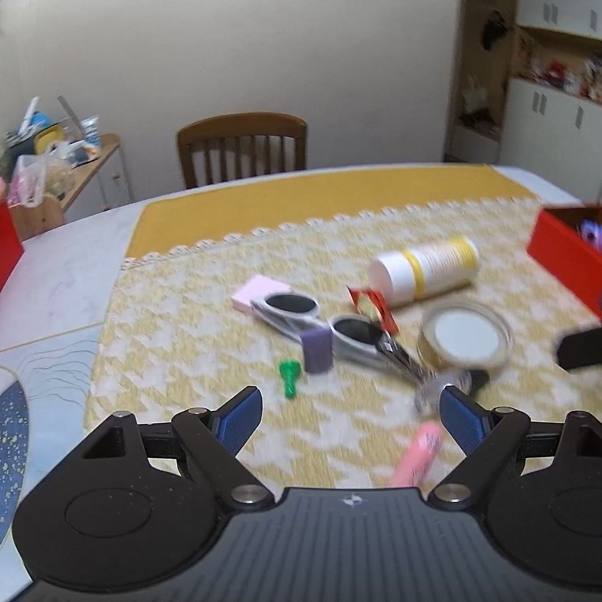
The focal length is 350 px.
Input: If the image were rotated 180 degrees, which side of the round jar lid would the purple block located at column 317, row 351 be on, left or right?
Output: Right.
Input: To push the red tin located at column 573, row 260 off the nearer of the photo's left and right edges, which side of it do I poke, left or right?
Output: Left.
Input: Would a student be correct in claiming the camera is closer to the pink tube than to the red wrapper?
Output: Yes.
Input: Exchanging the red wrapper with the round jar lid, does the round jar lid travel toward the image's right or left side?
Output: Left.
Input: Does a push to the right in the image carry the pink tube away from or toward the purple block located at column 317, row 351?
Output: Away from.
